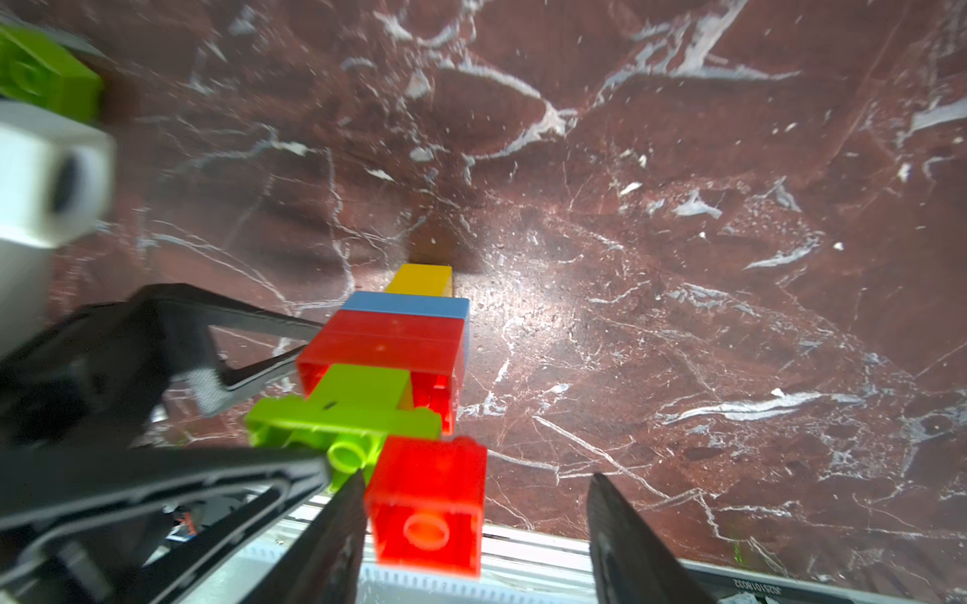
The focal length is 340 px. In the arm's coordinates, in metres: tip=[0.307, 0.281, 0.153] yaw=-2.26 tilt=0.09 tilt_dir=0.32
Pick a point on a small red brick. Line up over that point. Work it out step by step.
Small red brick: at (429, 501)
Going straight down, the gripper lands at: (478, 489)
Offset right in the image: about -0.014 m
Offset up in the image: about -0.001 m
Image right, in the arm's axes = (cos(yaw), sin(yaw)) = (cos(-2.26), sin(-2.26)) = (-0.636, -0.772)
Image up, in the arm's axes = (-sin(yaw), cos(yaw)) = (0.772, -0.636)
Move = offset right * image right + offset up * image up = -0.014 * (-0.636, -0.772) + (-0.001) * (0.772, -0.636) = (0.008, 0.011) m
New position = tip + move = (0.307, 0.281) + (0.008, 0.011) = (0.315, 0.292) m
Distance to move = sqrt(0.008^2 + 0.011^2) = 0.014 m
Lined up before the move (within 0.02 m)? 0.014 < 0.02, so yes
